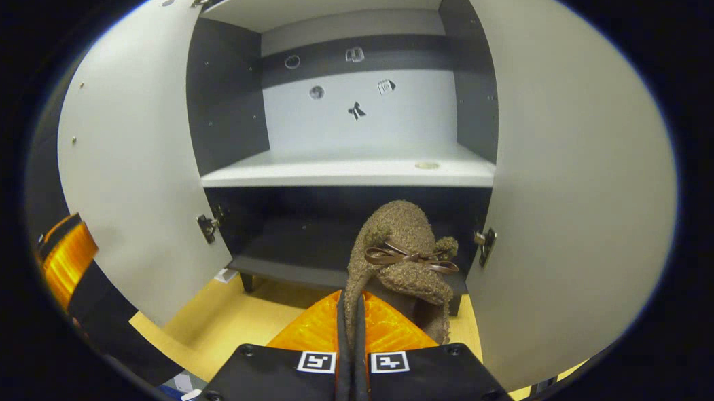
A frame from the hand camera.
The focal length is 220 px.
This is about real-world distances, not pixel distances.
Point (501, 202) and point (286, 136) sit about 51 cm from each other.
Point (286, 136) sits 53 cm from the camera.
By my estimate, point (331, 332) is 9 cm from the camera.
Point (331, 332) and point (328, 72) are 54 cm apart.
